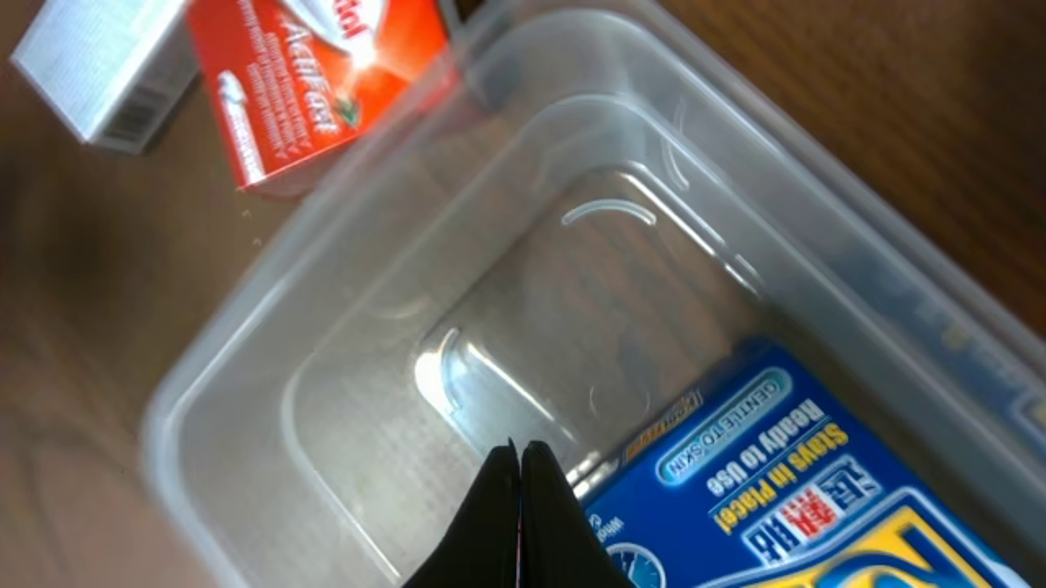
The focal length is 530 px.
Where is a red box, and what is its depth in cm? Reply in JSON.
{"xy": [311, 62], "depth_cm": 16.8}
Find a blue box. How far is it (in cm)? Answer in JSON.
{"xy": [760, 495], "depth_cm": 14.0}
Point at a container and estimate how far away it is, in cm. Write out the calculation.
Location: (535, 255)
Opposite edges: (229, 299), (966, 278)
Apparent size = sqrt((966 - 229)^2 + (299 - 278)^2) = 737 px
Physical size: about 25.6 cm
Distance = focal length * physical size / apparent size = 530 * 25.6 / 737 = 18.4 cm
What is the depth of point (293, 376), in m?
0.209
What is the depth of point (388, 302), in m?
0.198
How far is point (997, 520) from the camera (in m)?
0.156
